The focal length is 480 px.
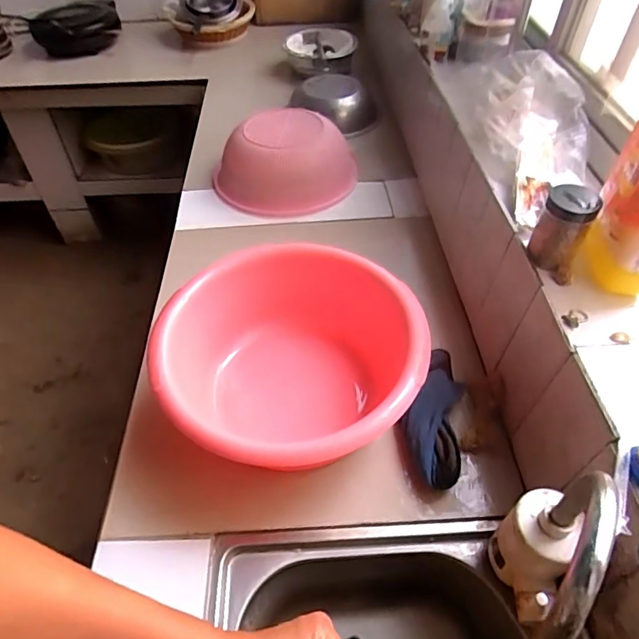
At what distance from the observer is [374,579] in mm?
701

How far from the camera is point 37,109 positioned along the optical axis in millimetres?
1565

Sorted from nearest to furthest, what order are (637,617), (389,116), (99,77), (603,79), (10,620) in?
(10,620) → (637,617) → (603,79) → (389,116) → (99,77)

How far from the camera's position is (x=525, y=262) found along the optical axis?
60.6 cm

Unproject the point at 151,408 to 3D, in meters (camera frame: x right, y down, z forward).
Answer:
(-0.232, 0.123, 0.662)

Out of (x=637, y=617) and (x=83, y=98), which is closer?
(x=637, y=617)

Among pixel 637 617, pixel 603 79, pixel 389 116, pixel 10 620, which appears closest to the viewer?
pixel 10 620

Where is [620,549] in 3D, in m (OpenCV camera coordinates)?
(0.265, 0.203, 0.423)

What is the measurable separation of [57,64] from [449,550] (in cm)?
173.4

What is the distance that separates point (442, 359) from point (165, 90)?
1.236m

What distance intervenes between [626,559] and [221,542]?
0.425m

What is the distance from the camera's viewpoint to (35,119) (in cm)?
158.8

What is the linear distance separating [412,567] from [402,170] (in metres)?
0.904

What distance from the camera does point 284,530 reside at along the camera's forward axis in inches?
23.26

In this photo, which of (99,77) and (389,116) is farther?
(99,77)

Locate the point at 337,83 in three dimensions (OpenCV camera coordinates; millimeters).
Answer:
(45, -584, 1188)

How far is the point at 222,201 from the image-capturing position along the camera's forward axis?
3.362 ft

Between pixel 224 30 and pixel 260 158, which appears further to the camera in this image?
pixel 224 30

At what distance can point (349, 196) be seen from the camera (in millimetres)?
1007

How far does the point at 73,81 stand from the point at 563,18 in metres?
1.346

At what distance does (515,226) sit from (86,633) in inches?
24.11

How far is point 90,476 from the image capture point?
4.516ft

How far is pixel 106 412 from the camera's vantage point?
1.481 metres
